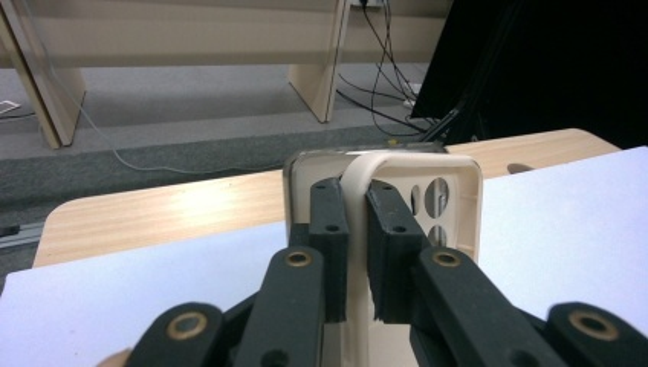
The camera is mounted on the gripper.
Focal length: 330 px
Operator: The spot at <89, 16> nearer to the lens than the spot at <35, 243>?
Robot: No.
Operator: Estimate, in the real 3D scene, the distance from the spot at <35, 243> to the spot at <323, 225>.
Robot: 4.2 feet.
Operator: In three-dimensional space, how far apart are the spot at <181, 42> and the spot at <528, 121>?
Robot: 4.6 feet.
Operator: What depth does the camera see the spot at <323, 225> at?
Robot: 0.3 feet.
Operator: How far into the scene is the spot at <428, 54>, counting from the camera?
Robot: 5.7 feet.
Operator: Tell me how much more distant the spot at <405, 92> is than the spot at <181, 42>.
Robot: 2.9 feet.
